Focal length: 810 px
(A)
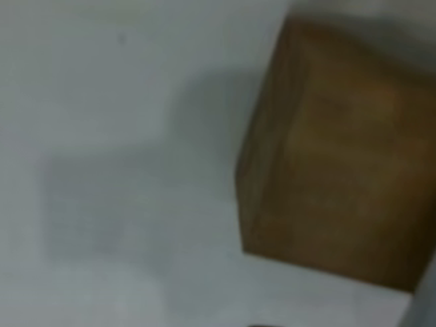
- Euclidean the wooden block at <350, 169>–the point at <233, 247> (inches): 1.7
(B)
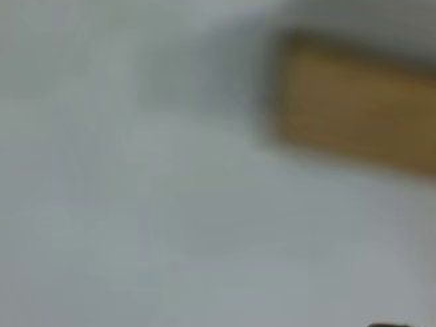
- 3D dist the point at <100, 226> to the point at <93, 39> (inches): 2.7
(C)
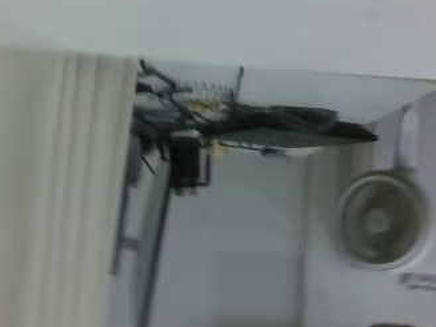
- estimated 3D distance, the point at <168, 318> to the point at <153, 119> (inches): 70.2
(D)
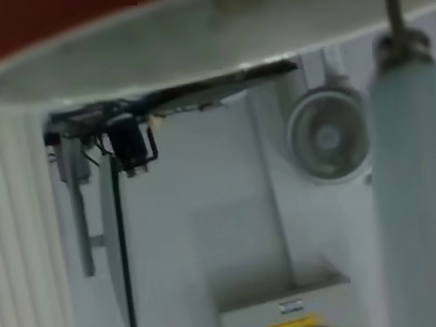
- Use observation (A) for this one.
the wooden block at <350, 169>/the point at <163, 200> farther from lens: point at <163, 200>
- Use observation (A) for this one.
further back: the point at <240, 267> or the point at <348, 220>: point at <240, 267>
